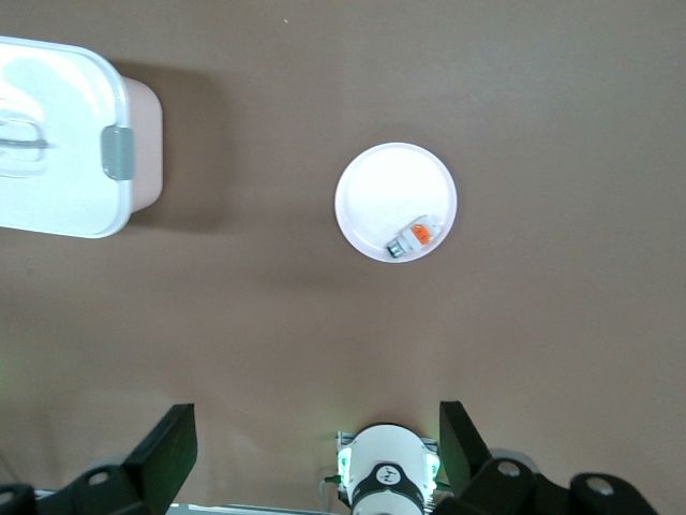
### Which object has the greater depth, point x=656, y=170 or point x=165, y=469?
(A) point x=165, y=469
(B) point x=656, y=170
(B) point x=656, y=170

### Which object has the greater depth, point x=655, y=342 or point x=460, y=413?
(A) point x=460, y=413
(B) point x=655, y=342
(B) point x=655, y=342

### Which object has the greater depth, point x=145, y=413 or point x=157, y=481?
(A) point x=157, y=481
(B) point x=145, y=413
(B) point x=145, y=413

